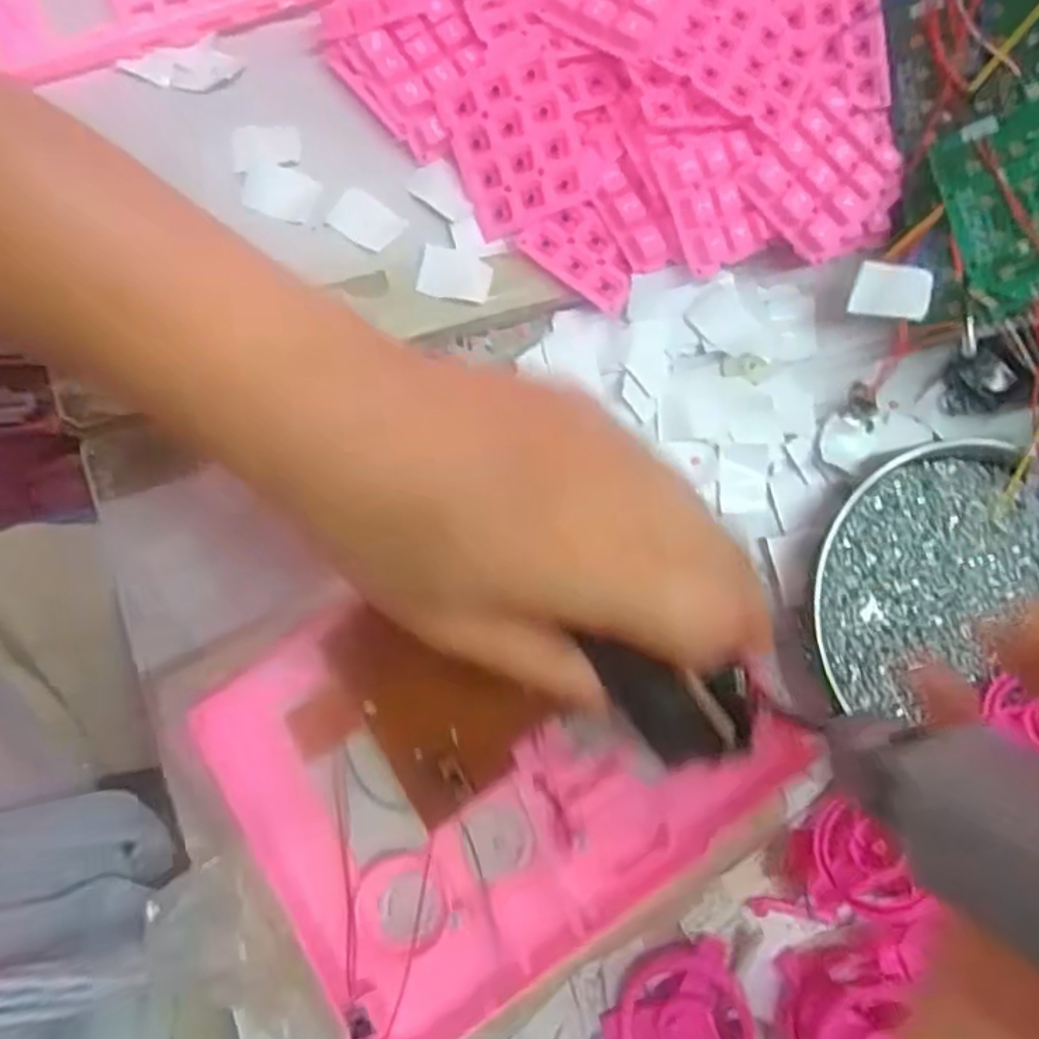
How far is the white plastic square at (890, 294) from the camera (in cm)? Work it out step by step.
Edges: (852, 286), (932, 296)
True size ≈ 3.2 cm
Apparent size = sqrt((932 - 852)^2 + (296 - 286)^2) = 81 px
Focal length ≈ 820 px
Depth = focal length * true size / apparent size = 820 * 3.2 / 81 = 32.4 cm
